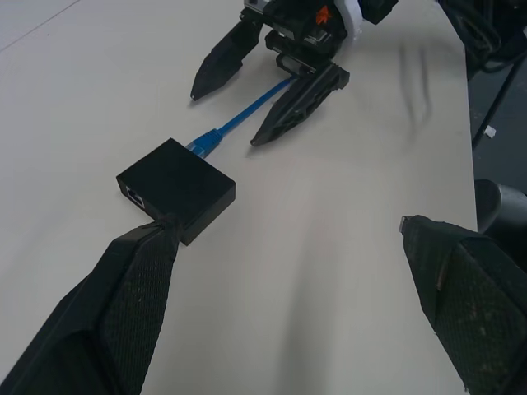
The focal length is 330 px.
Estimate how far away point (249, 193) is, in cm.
21.1
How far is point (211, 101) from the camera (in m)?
0.25
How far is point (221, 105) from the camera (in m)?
0.25
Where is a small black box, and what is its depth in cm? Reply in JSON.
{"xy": [170, 181], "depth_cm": 18.9}
